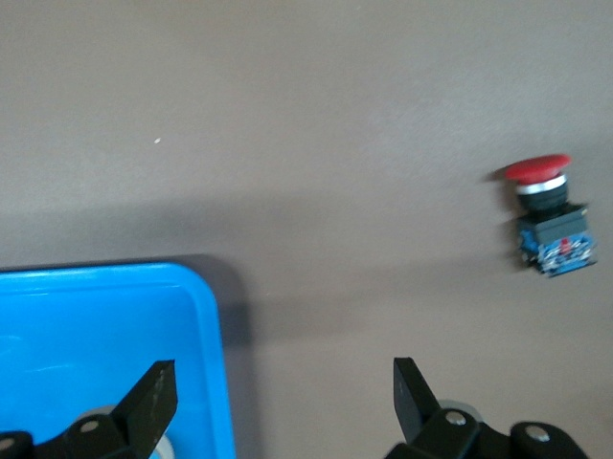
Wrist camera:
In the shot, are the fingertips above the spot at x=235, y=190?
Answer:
No.
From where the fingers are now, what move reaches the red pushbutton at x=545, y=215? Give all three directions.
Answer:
Right: 6.8 inches, up: 2.4 inches and forward: 3.6 inches.
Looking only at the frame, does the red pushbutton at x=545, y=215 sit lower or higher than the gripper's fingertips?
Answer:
Higher.
